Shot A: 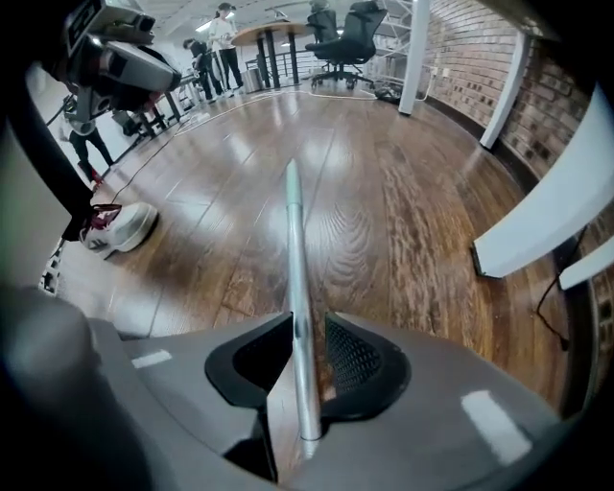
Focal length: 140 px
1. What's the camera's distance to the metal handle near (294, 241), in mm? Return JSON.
{"result_mm": 166}
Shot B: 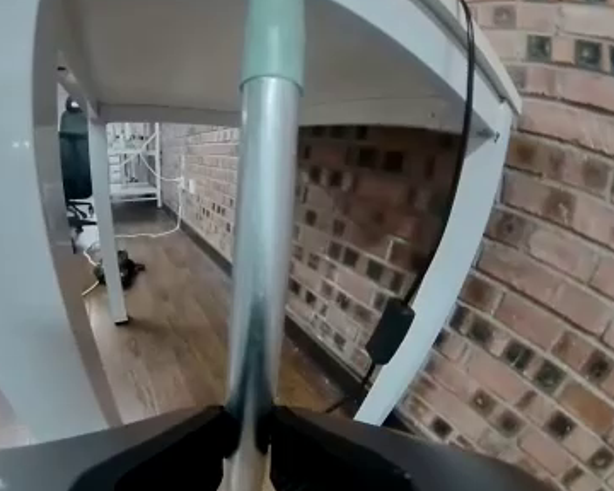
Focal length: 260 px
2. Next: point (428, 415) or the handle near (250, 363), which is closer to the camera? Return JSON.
{"result": "handle near (250, 363)"}
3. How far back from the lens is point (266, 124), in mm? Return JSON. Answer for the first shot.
{"result_mm": 393}
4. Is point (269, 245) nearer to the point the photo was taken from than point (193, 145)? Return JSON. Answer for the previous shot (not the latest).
{"result": true}
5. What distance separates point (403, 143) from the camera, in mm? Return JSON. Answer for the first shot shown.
{"result_mm": 287}
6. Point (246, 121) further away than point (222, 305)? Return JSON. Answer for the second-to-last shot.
{"result": true}
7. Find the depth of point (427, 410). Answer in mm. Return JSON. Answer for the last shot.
{"result_mm": 506}
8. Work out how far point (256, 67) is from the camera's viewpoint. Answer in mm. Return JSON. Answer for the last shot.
{"result_mm": 77}
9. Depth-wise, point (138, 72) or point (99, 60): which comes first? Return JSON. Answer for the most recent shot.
{"result": "point (99, 60)"}
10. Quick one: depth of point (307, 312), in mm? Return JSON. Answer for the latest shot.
{"result_mm": 815}
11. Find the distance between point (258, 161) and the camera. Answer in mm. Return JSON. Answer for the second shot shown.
{"result_mm": 78}
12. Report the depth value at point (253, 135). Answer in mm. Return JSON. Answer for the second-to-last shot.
{"result_mm": 353}
